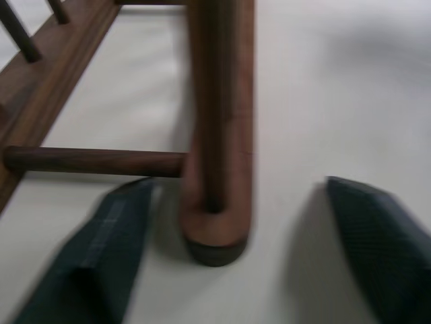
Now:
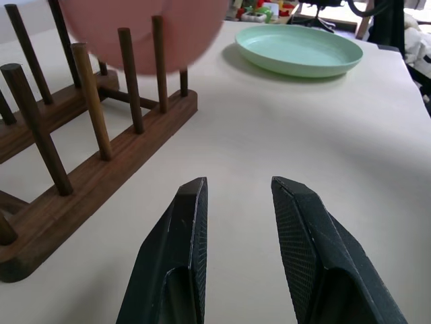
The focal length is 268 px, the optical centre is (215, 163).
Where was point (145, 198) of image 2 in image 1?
[262, 101]
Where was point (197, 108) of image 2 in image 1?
out of view
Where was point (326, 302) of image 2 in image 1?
on the gripper
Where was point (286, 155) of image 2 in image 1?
out of view
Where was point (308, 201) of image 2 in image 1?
on the gripper
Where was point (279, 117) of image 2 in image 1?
out of view
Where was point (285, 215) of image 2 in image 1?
on the gripper
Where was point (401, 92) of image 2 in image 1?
out of view
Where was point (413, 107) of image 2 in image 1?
out of view
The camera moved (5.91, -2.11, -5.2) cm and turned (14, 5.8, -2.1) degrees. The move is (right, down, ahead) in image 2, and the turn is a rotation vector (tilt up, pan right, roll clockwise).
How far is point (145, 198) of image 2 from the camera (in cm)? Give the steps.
Same point in image 1: (262, 101)
Lens distortion: small
Without the rotation = (262, 101) rotated by (-14, -5.8, 2.1) degrees = (234, 169)
Disparity in x = 234 − 145 = 89 px
Pixels from centre = 234 − 215 = 19 px
Depth = (focal length × move right − pixels from centre × move ahead) / disparity = (268 × 5.91 − 19 × (-5.2)) / 89 = (1583.88 − (-98.8)) / 89 = 1682.68 / 89 = 18.9 cm
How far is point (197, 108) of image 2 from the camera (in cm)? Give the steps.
Same point in image 1: out of view, so can't triangulate
Estimated depth ≈ 28.6 cm
